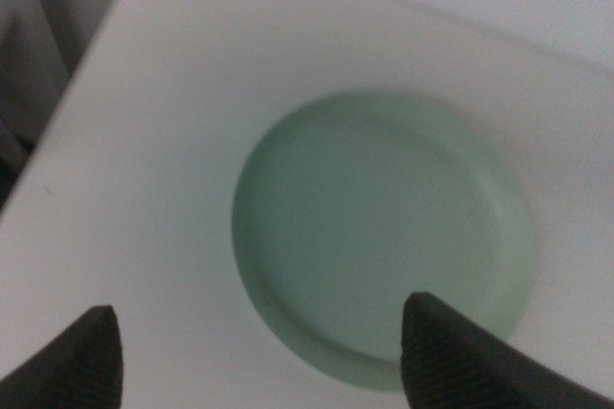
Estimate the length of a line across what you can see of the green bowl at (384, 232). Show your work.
Real size ≈ 19.0 cm
Edge pixels: (251, 299), (509, 170)
Size in the image = √((509 - 251)² + (299 - 170)²) = 288 px
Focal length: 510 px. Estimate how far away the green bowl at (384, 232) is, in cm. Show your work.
Depth = focal length · real size / size in the image = 510 · 19.0 / 288 = 33.6 cm
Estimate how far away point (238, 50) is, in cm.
36.3
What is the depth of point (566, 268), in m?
0.345
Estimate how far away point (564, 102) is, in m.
0.389
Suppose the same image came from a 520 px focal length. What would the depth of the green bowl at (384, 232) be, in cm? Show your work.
Depth = focal length · real size / size in the image = 520 · 19.0 / 288 = 34.3 cm
